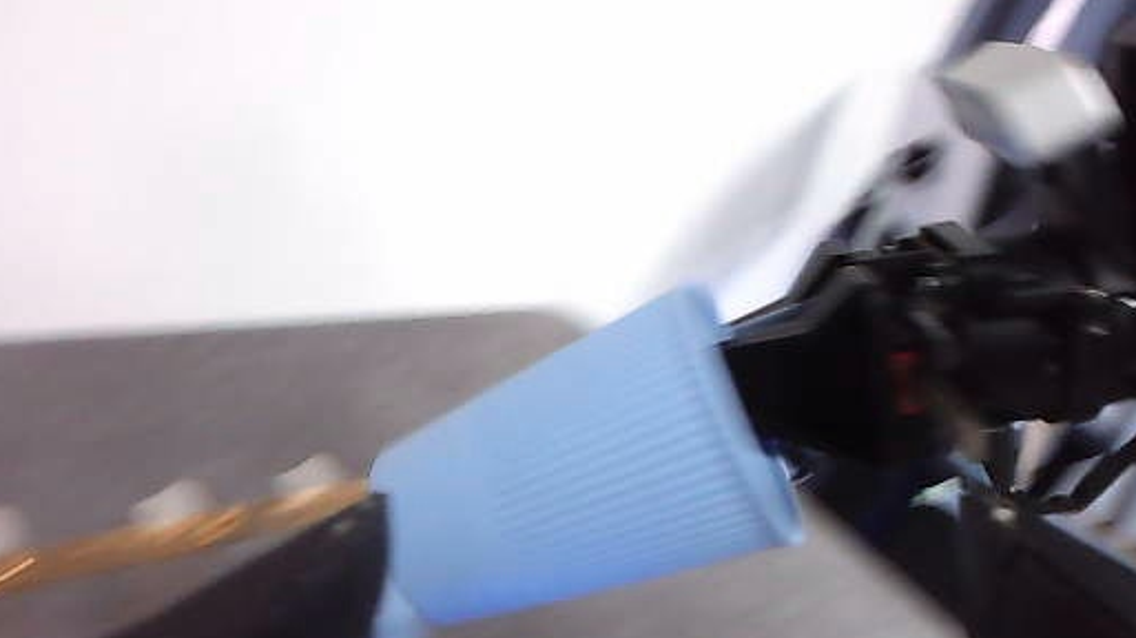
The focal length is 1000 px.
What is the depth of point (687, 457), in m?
0.258
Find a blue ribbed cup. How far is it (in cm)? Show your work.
Pixel: (612, 466)
Edges: (551, 357), (606, 586)
Span in pixels = √((606 - 551)² + (586 - 357)²) = 236 px
Real span ≈ 6.6 cm
Depth = focal length × real span / span in pixels = 1000 × 6.6 / 236 = 28.0 cm
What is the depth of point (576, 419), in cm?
27.1
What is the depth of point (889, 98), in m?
1.530
